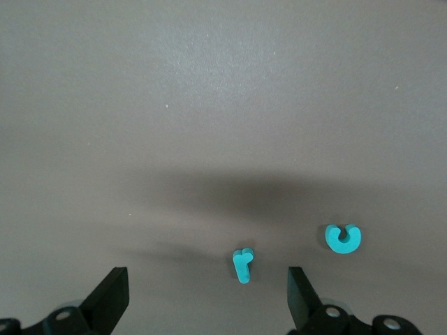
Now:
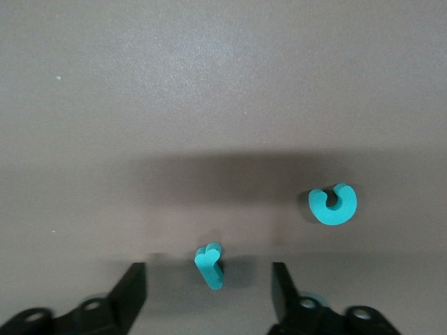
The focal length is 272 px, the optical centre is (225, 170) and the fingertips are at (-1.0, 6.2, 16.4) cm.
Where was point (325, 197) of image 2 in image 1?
[338, 232]
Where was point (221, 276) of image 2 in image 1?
[248, 273]
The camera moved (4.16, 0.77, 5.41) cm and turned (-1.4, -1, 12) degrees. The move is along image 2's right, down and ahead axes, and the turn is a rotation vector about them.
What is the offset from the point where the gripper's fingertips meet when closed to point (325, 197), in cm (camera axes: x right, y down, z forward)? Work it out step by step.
In image 1: (338, 232)
Lens distortion: small
Without the rotation = (338, 232) rotated by (1.4, 1, -12) degrees = (353, 200)
Shift in x = 353 − 325 = 28 px
Pixels from centre = 353 − 225 = 128 px
Depth = (focal length × move right − pixels from centre × move ahead) / shift = (272 × 4.16 − 128 × 5.41) / 28 = (1131.52 − 692.48) / 28 = 439.04 / 28 = 15.7 cm
Right of the camera = (x − centre x) × depth / focal length = (325 − 225) × 15.7 / 272 = 5.8 cm
Down from the camera = (y − centre y) × depth / focal length = (197 − 170) × 15.7 / 272 = 1.6 cm
From the fingertips = (right, down, depth) − fingertips = (5.8, 1.6, 15.7) − (-1.0, 6.2, 16.4) = (6.8, -4.6, -0.7) cm
Would closing now pinch that exact spot? no
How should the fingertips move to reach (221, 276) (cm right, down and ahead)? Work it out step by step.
In image 1: (248, 273)
Lens distortion: small
Without the rotation = (248, 273) rotated by (1.4, 1, -12) degrees = (273, 258)
Shift in x = 273 − 221 = 52 px
Pixels from centre = 273 − 225 = 48 px
Depth = (focal length × move right − pixels from centre × move ahead) / shift = (272 × 4.16 − 48 × 5.41) / 52 = (1131.52 − 259.68) / 52 = 871.84 / 52 = 16.8 cm
Right of the camera = (x − centre x) × depth / focal length = (221 − 225) × 16.8 / 272 = -0.2 cm
Down from the camera = (y − centre y) × depth / focal length = (276 − 170) × 16.8 / 272 = 6.5 cm
From the fingertips = (right, down, depth) − fingertips = (-0.2, 6.5, 16.8) − (-1.0, 6.2, 16.4) = (0.8, 0.3, 0.4) cm
Would closing now pinch that exact spot? yes
